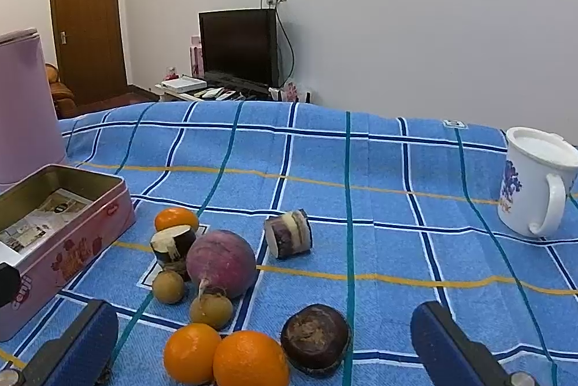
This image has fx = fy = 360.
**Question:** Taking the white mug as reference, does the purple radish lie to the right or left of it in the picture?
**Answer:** Left.

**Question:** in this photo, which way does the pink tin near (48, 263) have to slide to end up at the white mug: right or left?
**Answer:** Right.

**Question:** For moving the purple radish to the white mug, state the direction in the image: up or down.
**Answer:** Up.

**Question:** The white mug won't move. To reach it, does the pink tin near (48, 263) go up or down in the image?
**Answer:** Up.

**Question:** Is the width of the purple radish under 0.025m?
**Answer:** No.

